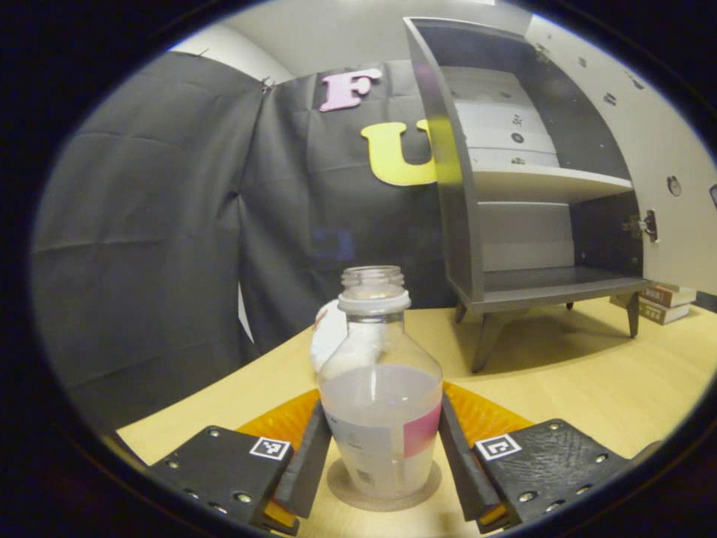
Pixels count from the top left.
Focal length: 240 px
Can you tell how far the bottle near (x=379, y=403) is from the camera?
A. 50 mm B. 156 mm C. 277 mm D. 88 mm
D. 88 mm

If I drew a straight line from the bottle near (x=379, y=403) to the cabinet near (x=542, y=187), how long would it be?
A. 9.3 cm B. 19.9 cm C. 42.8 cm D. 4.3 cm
C. 42.8 cm

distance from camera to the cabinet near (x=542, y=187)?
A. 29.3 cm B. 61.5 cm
A. 29.3 cm

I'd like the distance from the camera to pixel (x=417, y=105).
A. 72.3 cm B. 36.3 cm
A. 72.3 cm

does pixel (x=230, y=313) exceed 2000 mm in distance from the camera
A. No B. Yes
A. No

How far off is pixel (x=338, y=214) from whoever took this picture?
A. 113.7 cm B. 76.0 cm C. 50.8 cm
B. 76.0 cm

